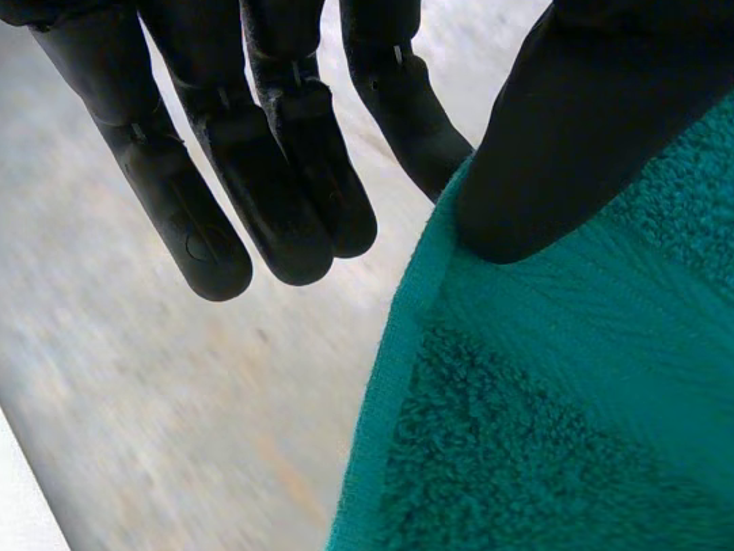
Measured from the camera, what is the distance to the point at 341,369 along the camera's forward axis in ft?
1.828

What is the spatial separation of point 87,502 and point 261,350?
249mm

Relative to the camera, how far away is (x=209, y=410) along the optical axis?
575mm

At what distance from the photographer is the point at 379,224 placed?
0.626 m

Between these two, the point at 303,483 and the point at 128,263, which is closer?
the point at 303,483

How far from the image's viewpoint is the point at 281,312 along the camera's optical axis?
0.605m

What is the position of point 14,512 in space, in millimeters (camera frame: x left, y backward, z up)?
(367, -537, -247)

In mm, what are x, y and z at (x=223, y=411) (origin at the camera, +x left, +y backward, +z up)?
(156, -570, -148)

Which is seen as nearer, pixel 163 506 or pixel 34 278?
pixel 163 506

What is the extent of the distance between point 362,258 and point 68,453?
40.5 centimetres

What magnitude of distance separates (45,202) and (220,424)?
477 millimetres

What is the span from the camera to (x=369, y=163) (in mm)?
668

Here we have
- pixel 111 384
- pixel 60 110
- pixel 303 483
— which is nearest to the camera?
pixel 303 483

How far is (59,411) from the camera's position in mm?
623

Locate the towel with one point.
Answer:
(575,436)

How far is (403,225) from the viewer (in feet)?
2.021

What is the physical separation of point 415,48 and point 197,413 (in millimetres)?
552

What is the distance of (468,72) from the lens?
0.693m
